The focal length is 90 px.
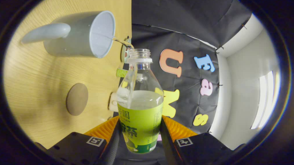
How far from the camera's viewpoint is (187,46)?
992 millimetres

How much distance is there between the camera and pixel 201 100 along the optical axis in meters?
0.959

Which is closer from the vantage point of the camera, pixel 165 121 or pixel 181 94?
pixel 165 121

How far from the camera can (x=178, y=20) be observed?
2.513ft

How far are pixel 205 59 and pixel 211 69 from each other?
0.603 feet

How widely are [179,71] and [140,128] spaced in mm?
933

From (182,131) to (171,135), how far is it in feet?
0.049

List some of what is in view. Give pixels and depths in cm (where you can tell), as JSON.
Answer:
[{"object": "cup", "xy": [81, 35]}, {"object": "bottle", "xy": [141, 108], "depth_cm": 9.6}, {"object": "table", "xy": [41, 82]}]

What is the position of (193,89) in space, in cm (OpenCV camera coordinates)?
(53.2, 9.6, 95.5)

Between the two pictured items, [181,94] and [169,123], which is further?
[181,94]

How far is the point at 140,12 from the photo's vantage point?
692 millimetres

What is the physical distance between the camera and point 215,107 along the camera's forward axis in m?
1.010

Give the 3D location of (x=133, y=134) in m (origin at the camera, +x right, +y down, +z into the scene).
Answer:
(-0.017, 0.082, 0.105)

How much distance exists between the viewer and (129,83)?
0.348 feet

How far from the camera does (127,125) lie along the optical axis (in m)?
0.104

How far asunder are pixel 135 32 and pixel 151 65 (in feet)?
1.568

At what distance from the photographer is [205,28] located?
2.595 feet
